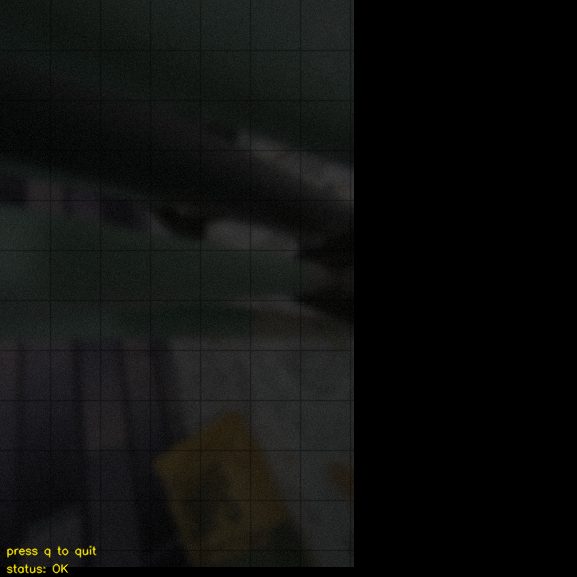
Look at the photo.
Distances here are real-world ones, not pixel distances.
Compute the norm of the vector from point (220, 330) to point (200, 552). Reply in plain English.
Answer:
Close to 470 mm.
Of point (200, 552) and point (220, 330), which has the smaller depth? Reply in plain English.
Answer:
Point (220, 330), it seems.
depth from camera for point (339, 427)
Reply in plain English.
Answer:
Approximately 311 mm.
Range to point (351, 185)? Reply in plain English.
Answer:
Around 316 mm.
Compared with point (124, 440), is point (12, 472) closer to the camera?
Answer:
Yes.
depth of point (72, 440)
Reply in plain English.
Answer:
It's roughly 429 mm from the lens.
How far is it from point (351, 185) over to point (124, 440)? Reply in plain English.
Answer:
roughly 562 mm
